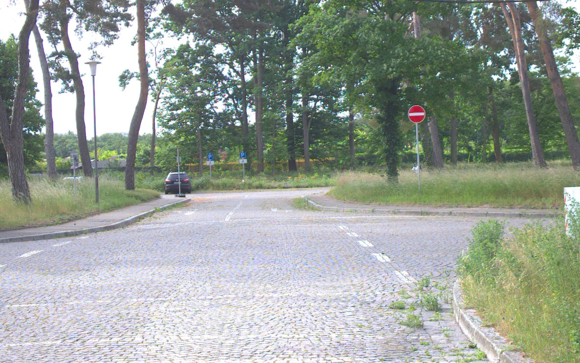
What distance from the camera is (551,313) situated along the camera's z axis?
9.15 meters

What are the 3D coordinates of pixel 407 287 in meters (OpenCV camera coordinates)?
(1.42, 1.27, 13.38)

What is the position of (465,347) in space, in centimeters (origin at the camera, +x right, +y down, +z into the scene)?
(148, 139, 934)

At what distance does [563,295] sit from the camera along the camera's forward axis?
8.73 metres

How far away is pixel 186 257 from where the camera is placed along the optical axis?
18473 millimetres

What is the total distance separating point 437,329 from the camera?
10.3m

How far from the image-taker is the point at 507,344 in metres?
8.68

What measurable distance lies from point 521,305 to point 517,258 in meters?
2.30

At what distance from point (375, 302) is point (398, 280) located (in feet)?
7.13

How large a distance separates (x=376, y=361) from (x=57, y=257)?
11745mm

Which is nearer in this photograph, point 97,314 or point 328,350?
point 328,350

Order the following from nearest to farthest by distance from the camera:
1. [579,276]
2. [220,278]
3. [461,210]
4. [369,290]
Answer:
[579,276] → [369,290] → [220,278] → [461,210]

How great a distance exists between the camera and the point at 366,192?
43.6 meters

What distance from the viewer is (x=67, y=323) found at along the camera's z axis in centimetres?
1101

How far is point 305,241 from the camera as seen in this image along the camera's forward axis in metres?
21.6

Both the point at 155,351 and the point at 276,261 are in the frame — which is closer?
the point at 155,351

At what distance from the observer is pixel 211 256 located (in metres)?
18.5

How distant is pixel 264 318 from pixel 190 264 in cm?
649

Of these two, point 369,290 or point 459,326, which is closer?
point 459,326

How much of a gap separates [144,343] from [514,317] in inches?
124

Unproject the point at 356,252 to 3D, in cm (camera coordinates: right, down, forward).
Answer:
(111, 118, 1853)

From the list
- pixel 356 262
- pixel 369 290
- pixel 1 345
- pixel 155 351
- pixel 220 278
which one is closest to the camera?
pixel 155 351

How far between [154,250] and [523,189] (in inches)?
631
